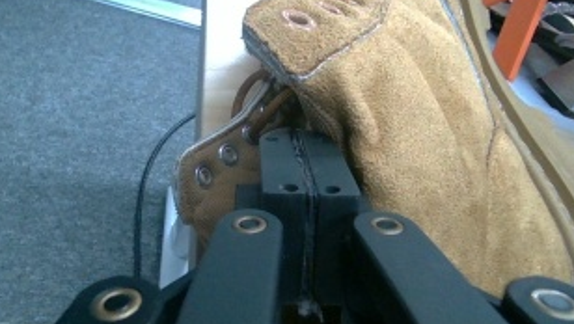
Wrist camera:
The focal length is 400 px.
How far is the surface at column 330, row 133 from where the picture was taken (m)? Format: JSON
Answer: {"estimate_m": 0.119}
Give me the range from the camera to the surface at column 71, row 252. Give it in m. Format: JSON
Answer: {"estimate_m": 0.729}
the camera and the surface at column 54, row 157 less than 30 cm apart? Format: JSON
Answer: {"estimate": false}
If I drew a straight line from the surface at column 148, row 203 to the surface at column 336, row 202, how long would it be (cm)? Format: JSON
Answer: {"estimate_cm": 83.2}
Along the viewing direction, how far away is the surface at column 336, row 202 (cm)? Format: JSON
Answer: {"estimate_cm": 8.6}
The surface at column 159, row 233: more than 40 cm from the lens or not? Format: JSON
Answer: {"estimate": true}
